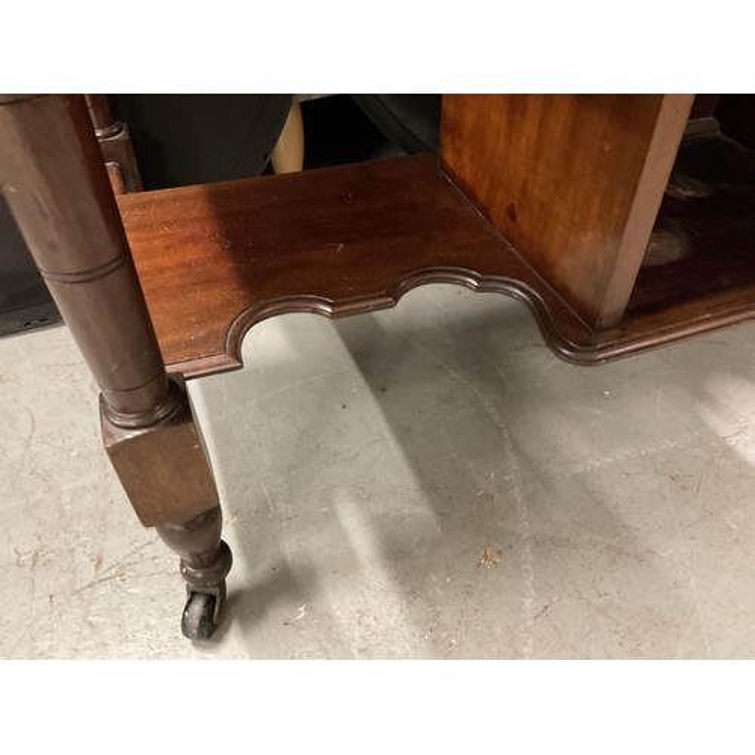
As seen in the photo, which lies farther from the camera: the furniture foot or the vertical wooden post near <115, 145>?
Answer: the vertical wooden post
Can I get the width of the furniture foot?
Answer: 4.7 centimeters
Determine the length of the furniture foot.
Answer: 12.3 centimeters
Quick one: depth of the curved decorative edge near <394, 298>?
Answer: 105.7 centimeters
